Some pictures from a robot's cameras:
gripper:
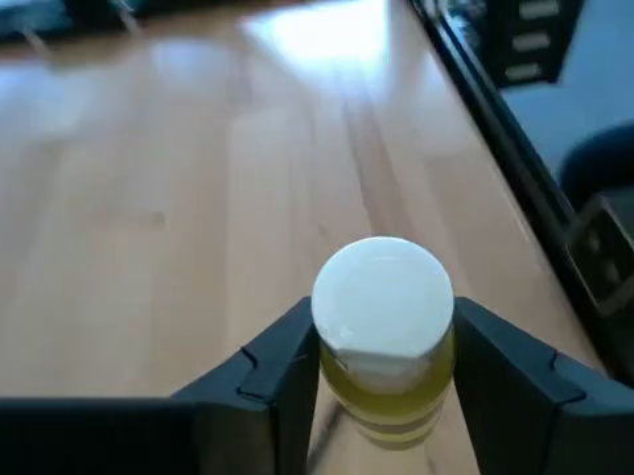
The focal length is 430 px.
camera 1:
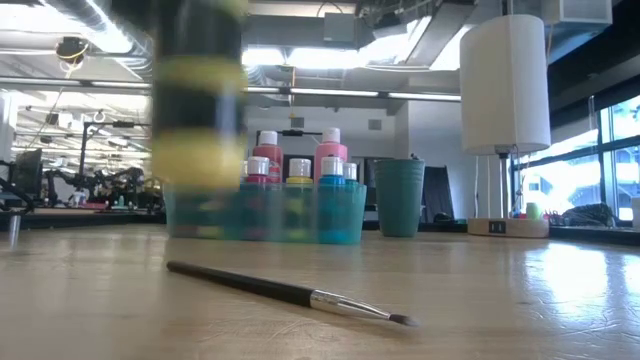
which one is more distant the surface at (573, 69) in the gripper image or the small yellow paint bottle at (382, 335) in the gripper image the surface at (573, 69) in the gripper image
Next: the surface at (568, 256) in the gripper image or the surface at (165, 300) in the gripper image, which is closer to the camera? the surface at (568, 256) in the gripper image
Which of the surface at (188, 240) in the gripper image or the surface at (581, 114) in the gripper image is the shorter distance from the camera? the surface at (188, 240) in the gripper image
